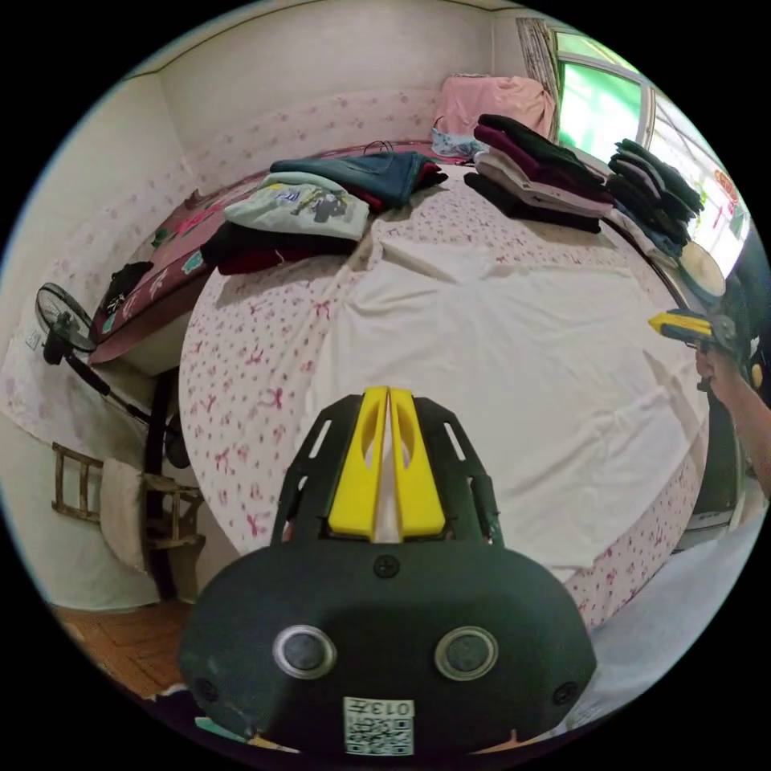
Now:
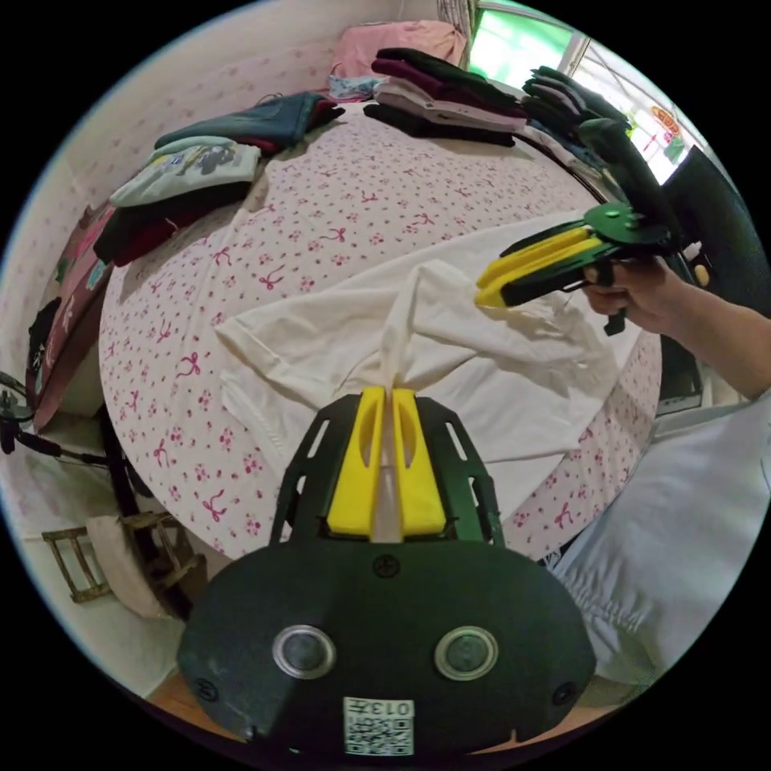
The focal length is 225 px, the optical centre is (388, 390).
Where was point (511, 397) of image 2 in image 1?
[549, 509]
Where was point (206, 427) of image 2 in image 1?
[272, 456]
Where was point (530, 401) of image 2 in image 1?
[565, 514]
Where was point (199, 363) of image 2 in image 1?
[282, 400]
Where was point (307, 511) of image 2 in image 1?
on the gripper
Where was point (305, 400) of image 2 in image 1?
hidden
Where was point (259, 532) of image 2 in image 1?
hidden
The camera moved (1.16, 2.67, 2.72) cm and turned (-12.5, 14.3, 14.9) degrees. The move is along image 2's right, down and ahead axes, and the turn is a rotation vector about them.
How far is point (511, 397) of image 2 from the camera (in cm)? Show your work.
Same point in image 1: (549, 509)
Lens distortion: too large to triangulate
Depth by eye ~ 18.2 cm
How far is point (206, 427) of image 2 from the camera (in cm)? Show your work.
Same point in image 1: (272, 456)
Lens distortion: too large to triangulate
Depth by eye ~ 15.9 cm
